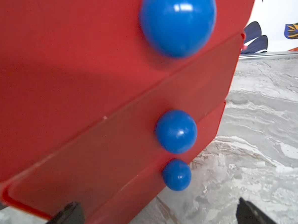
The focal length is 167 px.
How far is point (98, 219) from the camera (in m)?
0.135
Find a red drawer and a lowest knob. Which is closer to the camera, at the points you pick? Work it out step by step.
Red drawer: at (56, 80), depth ≈ 6.2 cm
Lowest knob: at (176, 175), depth ≈ 16.6 cm
Comparison: 6.2 < 16.6
Answer: red drawer
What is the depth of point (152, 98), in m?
0.103
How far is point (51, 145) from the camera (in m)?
0.074
